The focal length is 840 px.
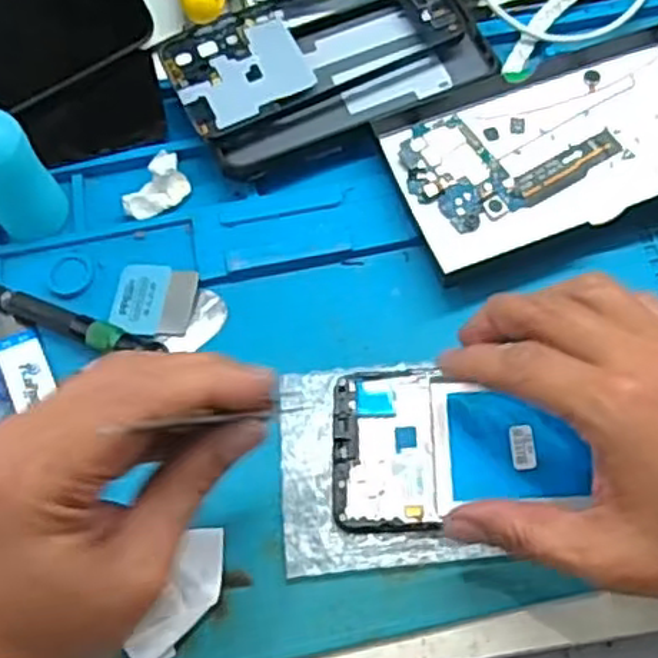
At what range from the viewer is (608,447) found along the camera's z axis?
29.4cm

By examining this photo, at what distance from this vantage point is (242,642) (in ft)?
1.189

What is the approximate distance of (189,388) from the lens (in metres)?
0.289

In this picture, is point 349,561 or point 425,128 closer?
point 349,561

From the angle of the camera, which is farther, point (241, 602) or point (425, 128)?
point (425, 128)

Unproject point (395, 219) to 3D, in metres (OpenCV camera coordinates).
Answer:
(0.035, -0.056, 0.432)

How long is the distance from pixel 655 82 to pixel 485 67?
96 mm

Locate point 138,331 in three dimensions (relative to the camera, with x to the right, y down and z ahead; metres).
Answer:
(-0.094, 0.001, 0.426)

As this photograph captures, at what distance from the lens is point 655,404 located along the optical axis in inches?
11.23

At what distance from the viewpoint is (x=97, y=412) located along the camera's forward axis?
0.897 feet

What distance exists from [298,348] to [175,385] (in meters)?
0.141

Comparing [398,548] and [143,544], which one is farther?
[398,548]

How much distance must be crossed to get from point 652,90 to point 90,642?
38.9cm

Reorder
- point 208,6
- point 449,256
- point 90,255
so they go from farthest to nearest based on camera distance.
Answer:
point 208,6, point 90,255, point 449,256

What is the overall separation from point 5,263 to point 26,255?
1.1cm

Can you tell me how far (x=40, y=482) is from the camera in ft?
0.876

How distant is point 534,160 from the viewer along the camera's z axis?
44.3 cm

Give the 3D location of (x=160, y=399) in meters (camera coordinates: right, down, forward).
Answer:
(-0.055, 0.023, 0.282)

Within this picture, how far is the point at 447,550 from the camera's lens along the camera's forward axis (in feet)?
1.213

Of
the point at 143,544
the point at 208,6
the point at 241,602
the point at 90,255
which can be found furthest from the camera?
the point at 208,6

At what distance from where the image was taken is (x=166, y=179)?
46.2 centimetres

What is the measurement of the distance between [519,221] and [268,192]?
0.451 feet

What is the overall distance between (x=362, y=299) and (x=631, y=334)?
15.3 cm
